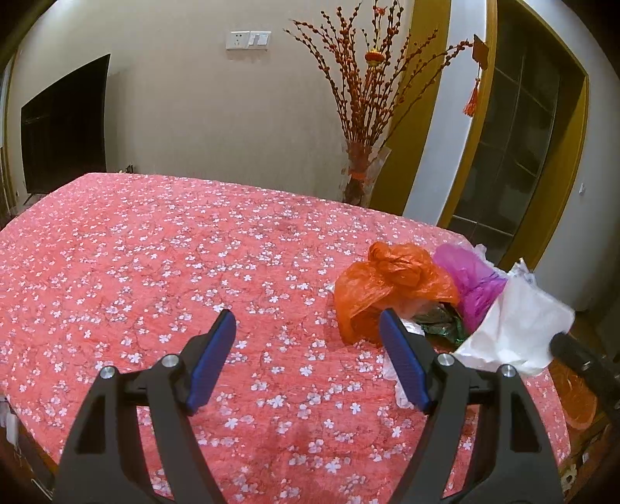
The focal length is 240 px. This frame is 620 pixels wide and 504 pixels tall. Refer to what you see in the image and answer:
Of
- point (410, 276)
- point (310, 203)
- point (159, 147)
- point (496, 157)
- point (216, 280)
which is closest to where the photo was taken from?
point (410, 276)

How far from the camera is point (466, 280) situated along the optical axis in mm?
208

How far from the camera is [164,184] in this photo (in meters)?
0.470

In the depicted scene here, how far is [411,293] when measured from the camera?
20.9 centimetres

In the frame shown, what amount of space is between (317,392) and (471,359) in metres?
0.126

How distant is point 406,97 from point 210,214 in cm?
80.7

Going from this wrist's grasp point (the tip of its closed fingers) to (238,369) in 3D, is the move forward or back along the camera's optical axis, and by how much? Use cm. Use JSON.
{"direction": "forward", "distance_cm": 4.6}

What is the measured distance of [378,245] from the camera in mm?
236

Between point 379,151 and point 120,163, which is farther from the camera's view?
point 120,163

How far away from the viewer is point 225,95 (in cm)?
74.7

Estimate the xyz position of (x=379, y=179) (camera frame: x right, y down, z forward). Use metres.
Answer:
(0.287, -0.299, 0.903)

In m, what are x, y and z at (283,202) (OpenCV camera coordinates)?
(-0.050, -0.103, 0.470)

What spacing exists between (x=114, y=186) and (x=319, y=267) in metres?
0.544

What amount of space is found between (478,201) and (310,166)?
1115 mm

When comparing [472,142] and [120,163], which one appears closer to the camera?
[472,142]

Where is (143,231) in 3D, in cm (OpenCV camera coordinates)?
(-25.6, -3.4, 30.6)

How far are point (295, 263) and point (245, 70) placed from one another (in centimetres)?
83.8

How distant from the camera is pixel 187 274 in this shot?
256mm

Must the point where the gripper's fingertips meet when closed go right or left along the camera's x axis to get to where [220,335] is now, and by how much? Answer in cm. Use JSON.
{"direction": "left", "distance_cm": 3.8}

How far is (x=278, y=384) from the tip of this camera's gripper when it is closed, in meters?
0.087

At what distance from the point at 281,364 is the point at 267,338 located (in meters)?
0.030

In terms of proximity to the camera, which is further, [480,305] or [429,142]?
[429,142]

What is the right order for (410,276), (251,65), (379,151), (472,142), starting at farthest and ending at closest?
(472,142), (251,65), (379,151), (410,276)

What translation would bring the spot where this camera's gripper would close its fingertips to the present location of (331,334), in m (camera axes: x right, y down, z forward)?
(0.023, 0.046, 0.096)

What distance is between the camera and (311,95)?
0.754m

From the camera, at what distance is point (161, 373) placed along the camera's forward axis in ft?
0.202

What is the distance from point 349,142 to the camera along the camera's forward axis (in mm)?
530
